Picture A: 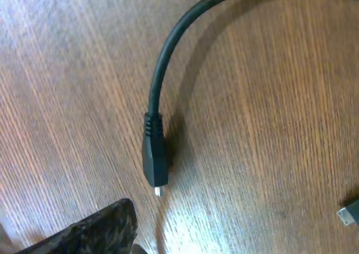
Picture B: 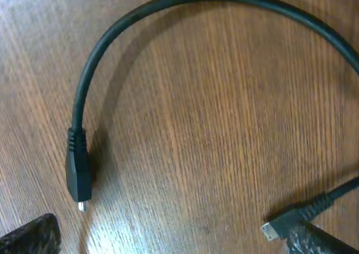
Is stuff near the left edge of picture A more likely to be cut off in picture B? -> yes
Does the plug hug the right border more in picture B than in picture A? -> no
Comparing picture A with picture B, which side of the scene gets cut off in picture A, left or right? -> right
